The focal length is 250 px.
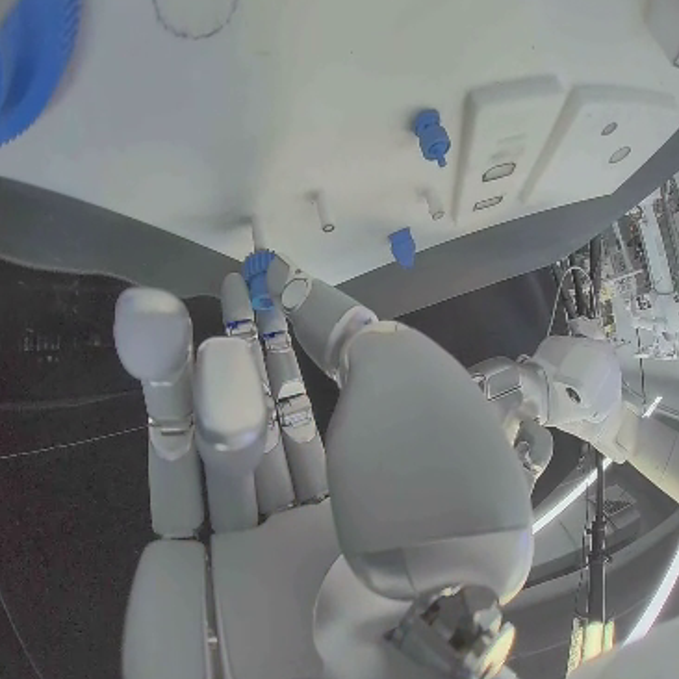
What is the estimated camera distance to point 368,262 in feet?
0.835

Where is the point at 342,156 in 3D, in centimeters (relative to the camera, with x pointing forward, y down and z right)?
(11.4, -7.4, 0.1)

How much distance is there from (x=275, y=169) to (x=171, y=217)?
0.060 metres

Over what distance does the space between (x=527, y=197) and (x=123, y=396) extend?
760mm

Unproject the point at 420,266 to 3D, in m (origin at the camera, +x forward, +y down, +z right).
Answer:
(0.306, -0.076, 0.103)

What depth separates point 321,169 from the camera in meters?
0.120

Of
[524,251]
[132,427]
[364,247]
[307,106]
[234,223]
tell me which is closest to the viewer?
[307,106]

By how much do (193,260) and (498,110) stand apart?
0.195 meters

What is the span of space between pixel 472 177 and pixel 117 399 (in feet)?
2.318

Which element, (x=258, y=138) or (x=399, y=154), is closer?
(x=258, y=138)

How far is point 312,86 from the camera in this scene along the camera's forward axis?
7.6cm

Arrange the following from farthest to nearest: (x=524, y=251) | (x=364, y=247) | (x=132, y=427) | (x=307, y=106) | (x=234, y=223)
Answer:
(x=132, y=427), (x=524, y=251), (x=364, y=247), (x=234, y=223), (x=307, y=106)

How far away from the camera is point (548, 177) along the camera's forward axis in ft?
0.449

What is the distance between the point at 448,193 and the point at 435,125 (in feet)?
0.248

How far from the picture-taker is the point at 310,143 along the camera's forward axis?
0.334 ft

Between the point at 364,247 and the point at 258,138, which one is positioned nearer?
the point at 258,138

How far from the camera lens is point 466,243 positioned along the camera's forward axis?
268 mm

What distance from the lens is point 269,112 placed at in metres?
0.081

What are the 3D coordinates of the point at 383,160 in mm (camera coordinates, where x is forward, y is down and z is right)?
(123, -79, 24)

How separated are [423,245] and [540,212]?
14.1 cm

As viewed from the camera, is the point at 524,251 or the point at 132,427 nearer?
the point at 524,251

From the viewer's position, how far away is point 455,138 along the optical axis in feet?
0.371

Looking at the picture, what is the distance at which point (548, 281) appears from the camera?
60.0cm
